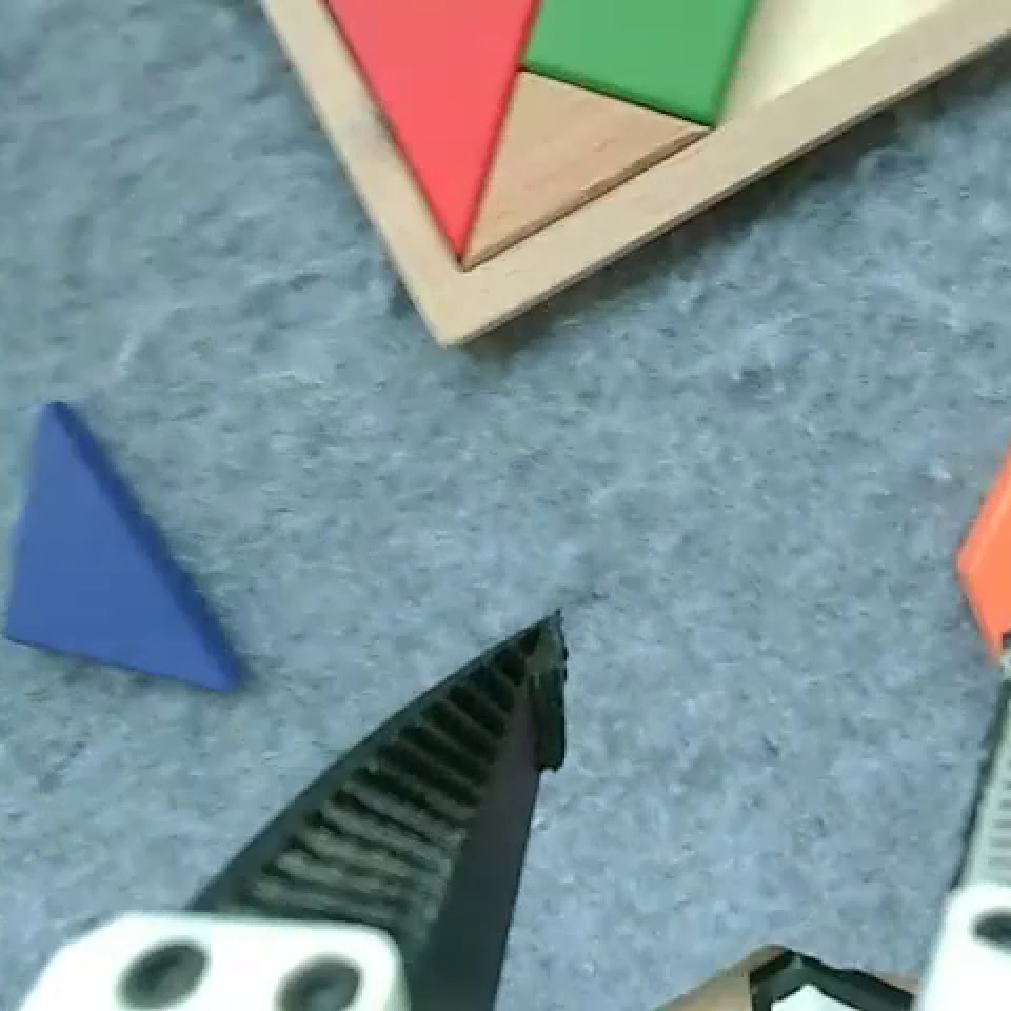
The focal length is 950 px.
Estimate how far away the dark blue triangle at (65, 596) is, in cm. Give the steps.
Physical size ≈ 3.4 cm
Edge pixels: (7, 635), (160, 534)
Size in pixels = √((160 − 7)² + (635 − 534)²) = 183 px
Distance = focal length × physical size / size in pixels = 950 × 3.4 / 183 = 17.7 cm
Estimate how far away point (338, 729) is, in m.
0.193
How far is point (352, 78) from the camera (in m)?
0.167
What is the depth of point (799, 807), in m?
0.188
